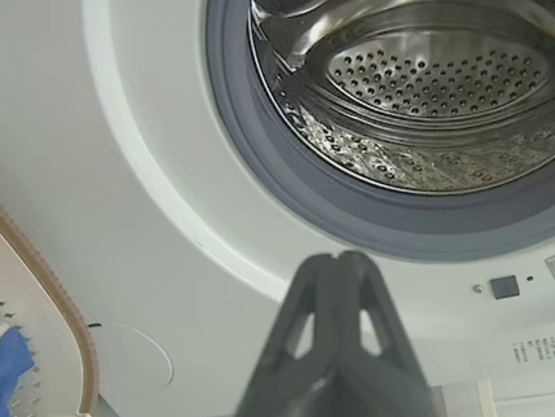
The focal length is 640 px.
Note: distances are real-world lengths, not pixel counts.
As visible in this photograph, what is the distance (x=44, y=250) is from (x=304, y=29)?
0.447 meters

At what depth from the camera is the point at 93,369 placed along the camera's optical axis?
0.551 m

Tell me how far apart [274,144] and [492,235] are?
0.642 ft

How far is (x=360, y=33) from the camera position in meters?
0.836

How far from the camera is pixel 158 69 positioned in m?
0.495

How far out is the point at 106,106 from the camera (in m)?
0.501

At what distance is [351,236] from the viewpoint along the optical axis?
0.540 metres

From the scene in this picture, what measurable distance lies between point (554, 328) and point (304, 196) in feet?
0.821

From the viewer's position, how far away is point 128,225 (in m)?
0.566

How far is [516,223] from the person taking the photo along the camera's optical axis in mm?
504

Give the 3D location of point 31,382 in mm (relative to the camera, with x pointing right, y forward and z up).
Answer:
(-208, 564, -149)

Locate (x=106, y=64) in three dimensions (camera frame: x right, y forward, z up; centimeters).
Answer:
(-12.5, 49.3, 10.7)

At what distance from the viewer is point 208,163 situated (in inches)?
20.96

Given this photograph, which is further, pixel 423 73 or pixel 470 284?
pixel 423 73

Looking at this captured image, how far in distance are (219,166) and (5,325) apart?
0.210 m

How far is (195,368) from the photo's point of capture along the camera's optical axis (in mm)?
664

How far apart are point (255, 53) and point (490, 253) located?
25.4 centimetres

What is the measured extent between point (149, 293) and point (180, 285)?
35 millimetres

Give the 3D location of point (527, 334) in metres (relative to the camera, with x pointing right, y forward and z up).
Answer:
(0.223, 0.542, -0.114)

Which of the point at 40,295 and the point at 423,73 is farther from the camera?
the point at 423,73
